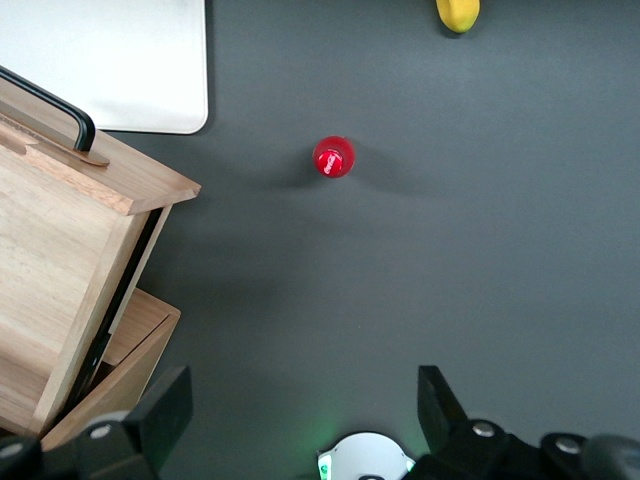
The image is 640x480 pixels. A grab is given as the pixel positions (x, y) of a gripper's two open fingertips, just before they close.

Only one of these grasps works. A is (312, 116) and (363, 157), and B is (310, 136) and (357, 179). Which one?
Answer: B

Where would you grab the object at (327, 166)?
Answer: [[322, 132], [345, 183]]

